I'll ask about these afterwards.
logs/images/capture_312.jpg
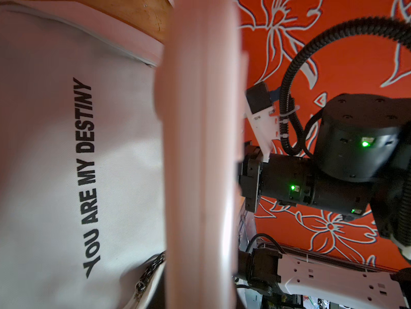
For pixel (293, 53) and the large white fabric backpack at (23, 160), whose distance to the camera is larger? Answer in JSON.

{"answer": "pixel (293, 53)"}

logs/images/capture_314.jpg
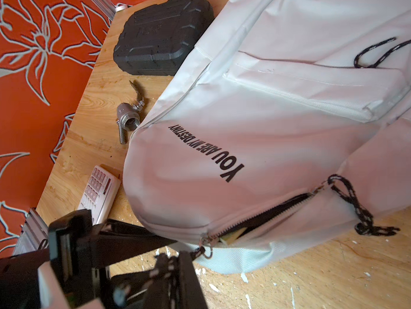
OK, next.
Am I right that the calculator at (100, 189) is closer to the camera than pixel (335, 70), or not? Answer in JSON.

{"answer": false}

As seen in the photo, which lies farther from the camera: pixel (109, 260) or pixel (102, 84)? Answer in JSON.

{"answer": "pixel (102, 84)"}

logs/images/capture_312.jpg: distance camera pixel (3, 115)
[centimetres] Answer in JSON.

{"answer_cm": 11.1}

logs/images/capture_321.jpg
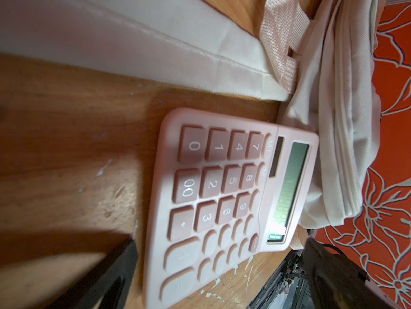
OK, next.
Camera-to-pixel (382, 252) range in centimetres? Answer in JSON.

{"answer_cm": 58.4}

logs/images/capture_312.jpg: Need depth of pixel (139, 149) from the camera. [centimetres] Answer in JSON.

{"answer_cm": 21.6}

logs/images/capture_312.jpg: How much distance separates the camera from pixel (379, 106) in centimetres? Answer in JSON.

{"answer_cm": 16.1}

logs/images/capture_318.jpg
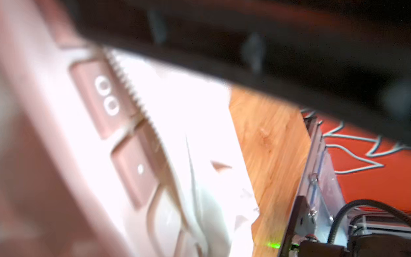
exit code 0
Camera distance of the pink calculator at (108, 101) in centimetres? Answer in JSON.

{"answer_cm": 5.8}

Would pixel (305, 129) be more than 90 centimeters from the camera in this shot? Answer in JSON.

{"answer": false}

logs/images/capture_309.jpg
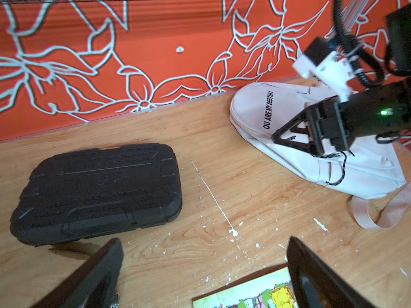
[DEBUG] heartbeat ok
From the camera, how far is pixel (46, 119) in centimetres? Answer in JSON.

{"answer_cm": 42.5}

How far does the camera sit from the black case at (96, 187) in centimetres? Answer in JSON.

{"answer_cm": 28.4}

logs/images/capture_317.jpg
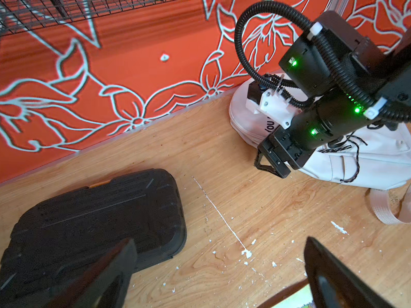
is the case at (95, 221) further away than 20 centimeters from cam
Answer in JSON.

{"answer": true}

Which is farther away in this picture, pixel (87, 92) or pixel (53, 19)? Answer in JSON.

{"answer": "pixel (87, 92)"}

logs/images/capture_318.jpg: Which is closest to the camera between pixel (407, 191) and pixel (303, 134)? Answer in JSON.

{"answer": "pixel (303, 134)"}

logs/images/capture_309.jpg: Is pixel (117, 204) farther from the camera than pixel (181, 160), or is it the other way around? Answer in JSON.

{"answer": "pixel (181, 160)"}

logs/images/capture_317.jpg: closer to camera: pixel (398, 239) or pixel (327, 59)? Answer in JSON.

{"answer": "pixel (327, 59)"}

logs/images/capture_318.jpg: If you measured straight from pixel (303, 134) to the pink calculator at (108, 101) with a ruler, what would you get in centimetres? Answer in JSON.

{"answer_cm": 44.3}

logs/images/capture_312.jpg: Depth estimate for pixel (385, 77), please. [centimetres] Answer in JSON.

{"answer_cm": 46.5}

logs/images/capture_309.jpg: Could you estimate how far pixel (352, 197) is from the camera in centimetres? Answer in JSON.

{"answer_cm": 38.6}

